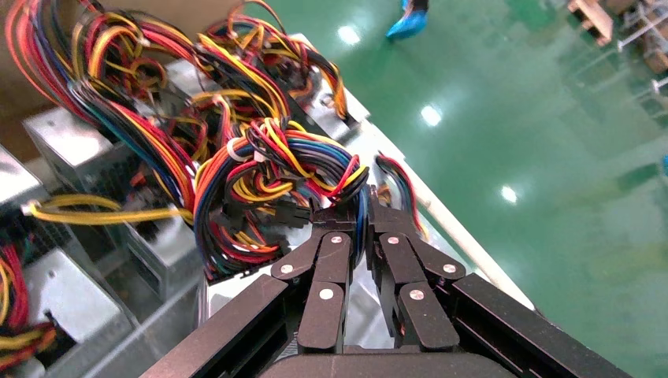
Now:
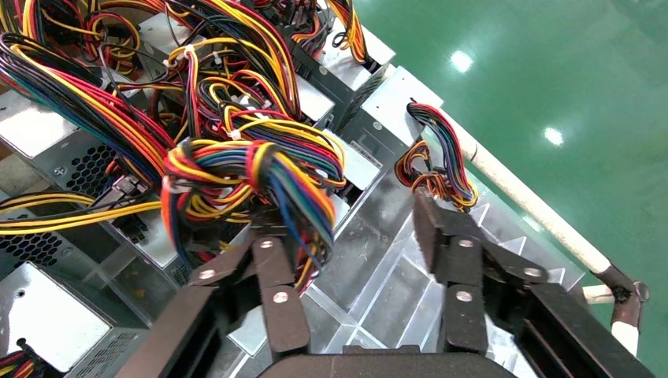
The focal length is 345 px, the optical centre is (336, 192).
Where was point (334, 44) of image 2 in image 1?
[322, 102]
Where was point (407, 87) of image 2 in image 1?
[376, 141]
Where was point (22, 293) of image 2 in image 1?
[52, 274]
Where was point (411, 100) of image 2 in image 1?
[379, 152]
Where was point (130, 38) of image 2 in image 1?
[156, 76]
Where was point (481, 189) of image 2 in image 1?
[432, 233]
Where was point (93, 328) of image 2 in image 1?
[105, 310]
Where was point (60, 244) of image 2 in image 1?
[70, 241]
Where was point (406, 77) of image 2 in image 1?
[376, 134]
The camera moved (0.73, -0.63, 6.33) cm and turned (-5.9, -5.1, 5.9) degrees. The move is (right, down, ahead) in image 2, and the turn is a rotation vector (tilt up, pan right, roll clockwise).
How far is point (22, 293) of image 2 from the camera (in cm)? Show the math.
Same point in image 1: (52, 274)
Lens distortion: small
With the camera's turn undone = (52, 274) rotated by (5.9, 5.1, -5.9) degrees = (113, 258)
Shift in x = 113 - 22 = 91 px
Pixels from centre = 113 - 336 = -223 px
Depth = (focal length * move right - pixels from centre * move ahead) / shift = (345 * 0.73 - (-223) * 6.33) / 91 = (251.85 - (-1411.59)) / 91 = 1663.44 / 91 = 18.3 cm
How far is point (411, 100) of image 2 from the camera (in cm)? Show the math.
Same point in image 1: (379, 152)
Lens distortion: small
With the camera's turn undone = (379, 152) rotated by (5.9, 5.1, -5.9) degrees = (405, 109)
Shift in y = 109 - 100 = 9 px, too small to triangulate
Depth: about 34.7 cm
